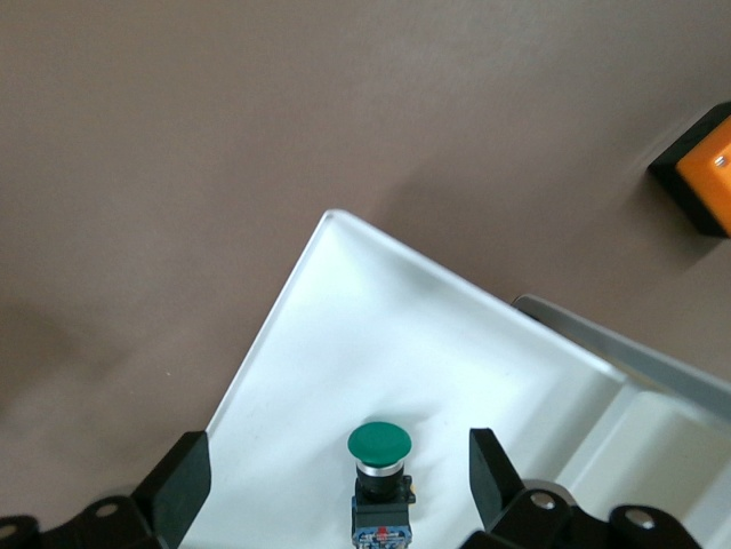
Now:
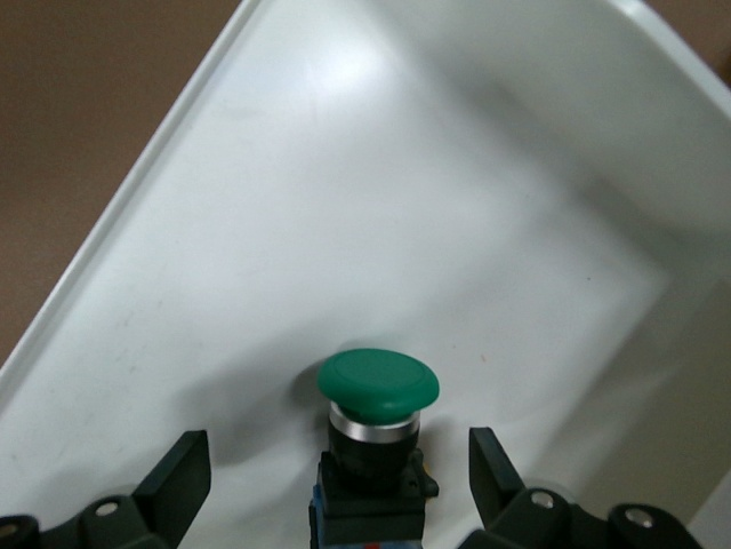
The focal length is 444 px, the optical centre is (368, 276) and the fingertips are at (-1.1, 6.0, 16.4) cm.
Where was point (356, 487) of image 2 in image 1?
[372, 498]
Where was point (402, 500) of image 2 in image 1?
[398, 504]
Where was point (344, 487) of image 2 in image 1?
[365, 498]
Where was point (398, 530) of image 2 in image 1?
[396, 520]
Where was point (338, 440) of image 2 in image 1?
[361, 475]
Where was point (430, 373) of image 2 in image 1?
[411, 435]
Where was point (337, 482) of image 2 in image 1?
[362, 495]
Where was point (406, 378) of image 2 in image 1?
[395, 440]
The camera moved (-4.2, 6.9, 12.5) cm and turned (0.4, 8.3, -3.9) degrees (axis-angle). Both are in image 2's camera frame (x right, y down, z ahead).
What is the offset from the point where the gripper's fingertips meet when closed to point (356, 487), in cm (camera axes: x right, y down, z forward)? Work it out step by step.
Same point in image 1: (372, 498)
Lens distortion: small
Corrected for the turn = (372, 498) rotated by (-0.4, -8.3, 3.9) degrees = (292, 502)
Shift in x = 292 - 356 = -64 px
Pixels from centre = 292 - 368 = -76 px
Depth = (focal length * move right - pixels from centre * move ahead) / shift = (444 * (-4.2) - (-76) * 12.5) / (-64) = (-1864.8 - (-950)) / (-64) = -914.8 / (-64) = 14.3 cm
Right of the camera = (x - centre x) * depth / focal length = (356 - 368) * 14.3 / 444 = -0.4 cm
Down from the camera = (y - centre y) * depth / focal length = (487 - 276) * 14.3 / 444 = 6.8 cm
From the fingertips = (right, down, depth) - fingertips = (-0.4, 6.8, 14.3) - (-1.1, 6.0, 16.4) = (0.7, 0.8, -2.1) cm
Would the fingertips close on that exact spot? yes
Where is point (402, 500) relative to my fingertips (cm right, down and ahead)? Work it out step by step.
Same point in image 1: (398, 504)
Lens distortion: small
Corrected for the turn = (398, 504) rotated by (-0.4, -8.3, 3.9) degrees = (318, 508)
Shift in x = 318 - 402 = -84 px
Pixels from centre = 318 - 368 = -50 px
Depth = (focal length * move right - pixels from centre * move ahead) / shift = (444 * (-4.2) - (-50) * 12.5) / (-84) = (-1864.8 - (-625)) / (-84) = -1239.8 / (-84) = 14.8 cm
Right of the camera = (x - centre x) * depth / focal length = (402 - 368) * 14.8 / 444 = 1.1 cm
Down from the camera = (y - centre y) * depth / focal length = (500 - 276) * 14.8 / 444 = 7.5 cm
From the fingertips = (right, down, depth) - fingertips = (1.1, 7.5, 14.8) - (-1.1, 6.0, 16.4) = (2.2, 1.5, -1.6) cm
Would the fingertips close on that exact spot? maybe
